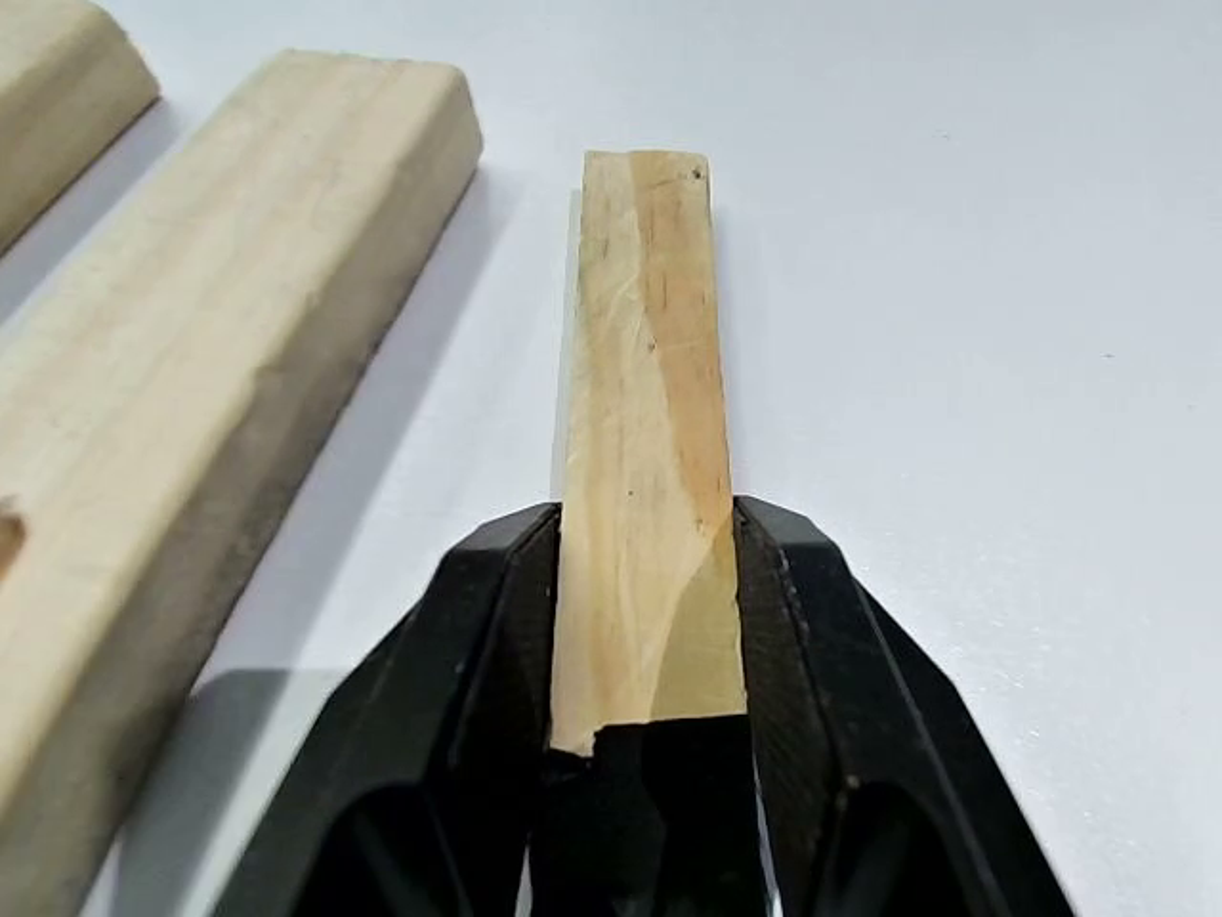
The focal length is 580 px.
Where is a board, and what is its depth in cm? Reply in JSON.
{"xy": [646, 606], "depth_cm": 8.8}
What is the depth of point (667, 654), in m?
0.084
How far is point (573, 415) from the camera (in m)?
0.105
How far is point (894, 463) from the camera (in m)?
0.119
